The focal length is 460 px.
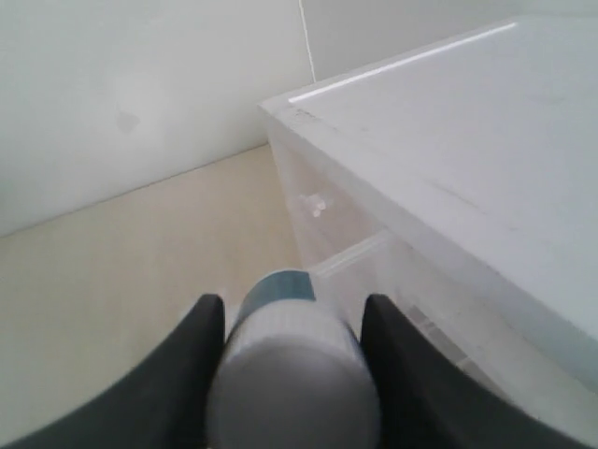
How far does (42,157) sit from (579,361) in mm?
921

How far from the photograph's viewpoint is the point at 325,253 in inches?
14.13

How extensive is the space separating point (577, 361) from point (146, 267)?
628 mm

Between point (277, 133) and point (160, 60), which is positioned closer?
point (277, 133)

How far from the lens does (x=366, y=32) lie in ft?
2.421

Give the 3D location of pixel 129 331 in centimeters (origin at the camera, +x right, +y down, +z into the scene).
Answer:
(-19.9, 14.9, 54.7)

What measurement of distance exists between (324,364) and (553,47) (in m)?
0.334

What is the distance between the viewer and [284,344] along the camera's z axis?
0.086m

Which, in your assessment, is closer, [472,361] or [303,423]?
[303,423]

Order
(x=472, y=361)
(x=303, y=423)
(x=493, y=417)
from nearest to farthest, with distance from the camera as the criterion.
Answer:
1. (x=493, y=417)
2. (x=303, y=423)
3. (x=472, y=361)

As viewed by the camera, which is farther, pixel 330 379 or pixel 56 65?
pixel 56 65

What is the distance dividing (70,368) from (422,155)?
1.556ft

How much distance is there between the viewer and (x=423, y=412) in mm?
69

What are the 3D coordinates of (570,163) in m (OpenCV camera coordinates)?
(0.108, -0.017, 0.183)

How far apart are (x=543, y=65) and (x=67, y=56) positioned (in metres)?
0.759

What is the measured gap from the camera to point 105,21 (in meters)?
0.793

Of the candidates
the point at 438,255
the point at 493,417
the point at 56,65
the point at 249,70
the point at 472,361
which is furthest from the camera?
the point at 249,70

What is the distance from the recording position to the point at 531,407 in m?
0.189

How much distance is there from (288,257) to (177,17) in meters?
0.505

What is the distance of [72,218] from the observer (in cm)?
88.7

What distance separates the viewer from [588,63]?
0.286 meters

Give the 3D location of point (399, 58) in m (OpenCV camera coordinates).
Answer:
(0.086, -0.125, 0.393)

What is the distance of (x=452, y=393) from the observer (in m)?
0.075
